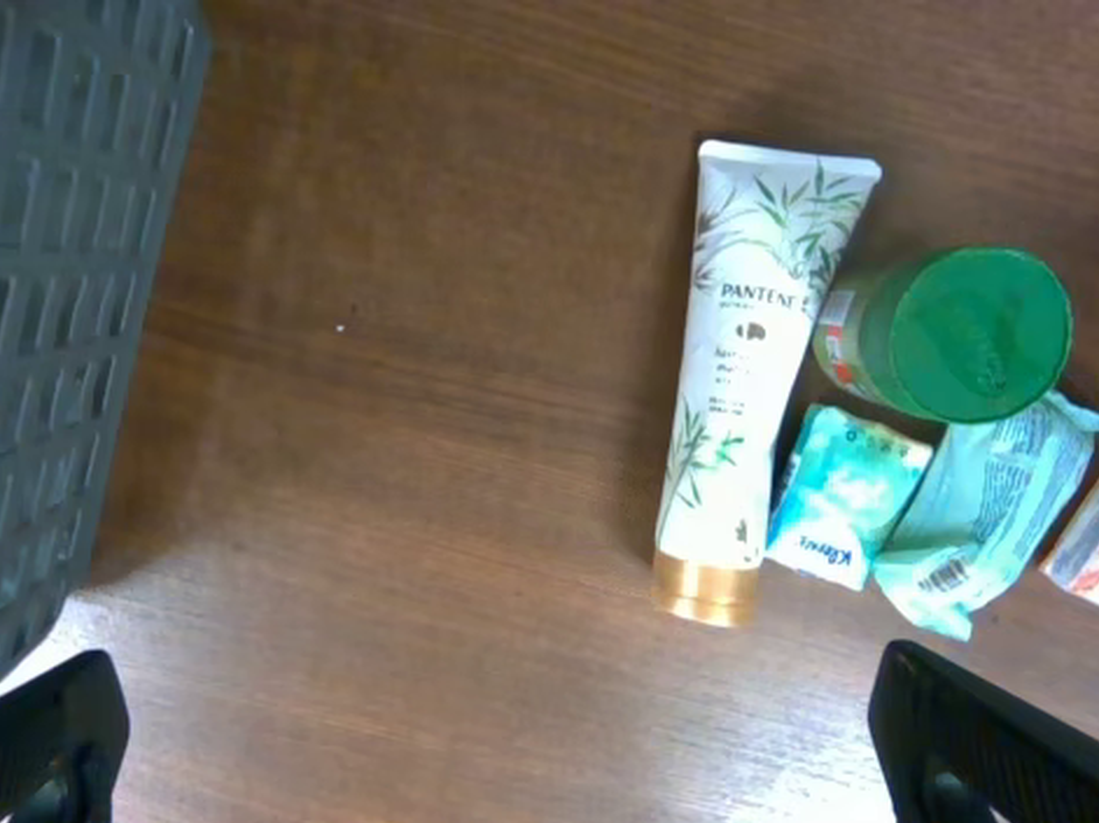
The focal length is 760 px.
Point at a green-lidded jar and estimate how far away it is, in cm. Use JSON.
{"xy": [946, 327], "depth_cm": 27.4}
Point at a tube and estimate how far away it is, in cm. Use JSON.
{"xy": [785, 199], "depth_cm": 32.6}
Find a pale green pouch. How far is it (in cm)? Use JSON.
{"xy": [1002, 481], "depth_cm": 33.8}
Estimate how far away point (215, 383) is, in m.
0.38
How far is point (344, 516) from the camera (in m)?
0.38
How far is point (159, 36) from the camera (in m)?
0.29
